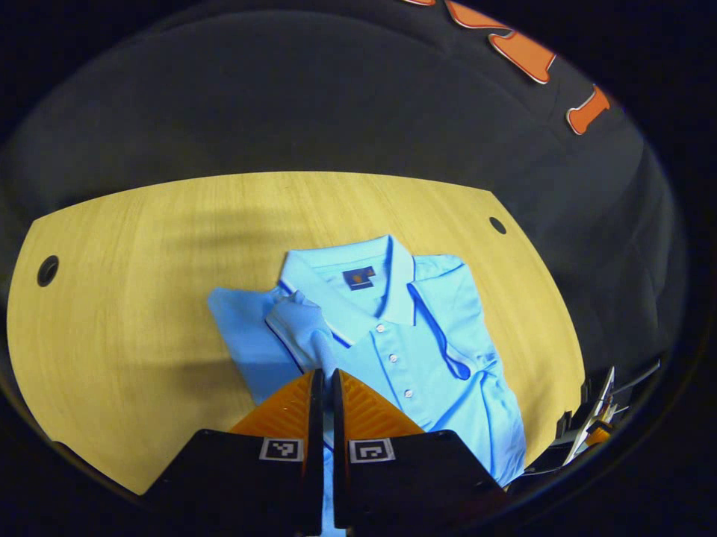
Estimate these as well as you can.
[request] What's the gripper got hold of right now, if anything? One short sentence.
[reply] It's pinching part of a light blue polo shirt.
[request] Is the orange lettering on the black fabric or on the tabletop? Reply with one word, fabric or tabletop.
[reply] fabric
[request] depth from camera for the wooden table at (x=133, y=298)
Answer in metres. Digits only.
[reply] 0.166
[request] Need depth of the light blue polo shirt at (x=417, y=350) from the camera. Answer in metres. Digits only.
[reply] 0.247
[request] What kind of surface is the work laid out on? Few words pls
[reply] a light wood-look tabletop
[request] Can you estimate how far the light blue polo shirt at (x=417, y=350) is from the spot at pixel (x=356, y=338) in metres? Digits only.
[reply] 0.075
